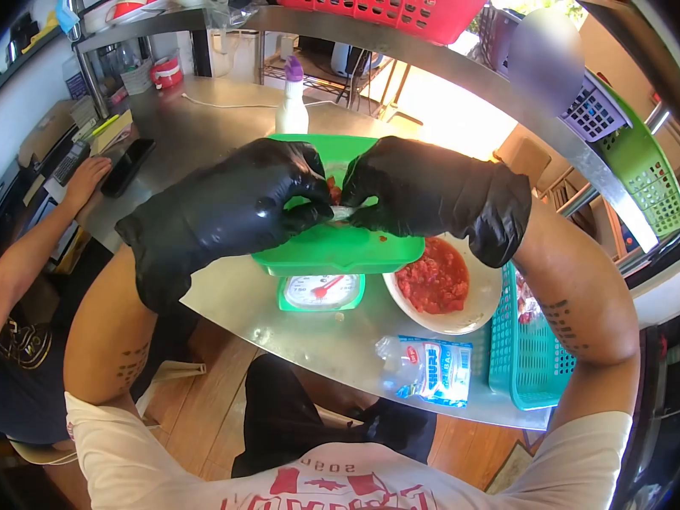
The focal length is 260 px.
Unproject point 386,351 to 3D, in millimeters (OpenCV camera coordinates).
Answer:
(68, 141, 362)

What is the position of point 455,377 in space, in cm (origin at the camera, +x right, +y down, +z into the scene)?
(17.9, 18.9, 34.4)

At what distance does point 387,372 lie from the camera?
361 millimetres

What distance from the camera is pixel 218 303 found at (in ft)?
1.221

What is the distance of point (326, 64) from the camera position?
910 mm

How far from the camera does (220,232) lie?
14.5cm

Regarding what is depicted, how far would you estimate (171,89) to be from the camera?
612mm

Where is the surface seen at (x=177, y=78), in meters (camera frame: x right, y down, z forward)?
(-0.551, -0.606, 0.608)

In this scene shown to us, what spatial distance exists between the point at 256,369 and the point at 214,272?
0.347 m

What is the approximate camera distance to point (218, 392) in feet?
3.099

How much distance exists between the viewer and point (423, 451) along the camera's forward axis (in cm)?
46.7

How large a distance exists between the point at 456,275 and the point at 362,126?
413 mm

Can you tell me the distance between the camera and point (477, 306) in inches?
14.79

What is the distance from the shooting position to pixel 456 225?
159mm
